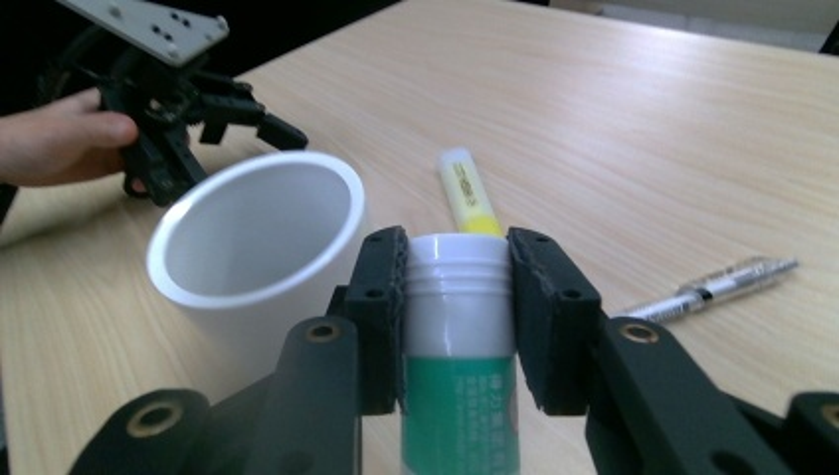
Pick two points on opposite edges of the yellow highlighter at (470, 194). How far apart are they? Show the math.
Actual size ~ 2.3 cm
Opposite edges: (450, 203), (483, 189)
Size in pixels = sqrt((483 - 450)**2 + (203 - 189)**2) = 36 px
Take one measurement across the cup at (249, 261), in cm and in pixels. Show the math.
Actual size ~ 8.3 cm
Opposite edges: (193, 318), (347, 164)
Size in pixels = sqrt((347 - 193)**2 + (318 - 164)**2) = 218 px
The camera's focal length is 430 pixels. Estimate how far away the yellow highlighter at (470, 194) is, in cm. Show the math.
Depth = focal length * actual size / size in pixels = 430 * 2.3 / 36 = 27.5 cm
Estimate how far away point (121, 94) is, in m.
0.28
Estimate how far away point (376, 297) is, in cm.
7.4
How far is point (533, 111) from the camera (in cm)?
36.5
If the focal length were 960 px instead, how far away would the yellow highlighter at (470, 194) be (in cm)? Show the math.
Depth = focal length * actual size / size in pixels = 960 * 2.3 / 36 = 61.3 cm
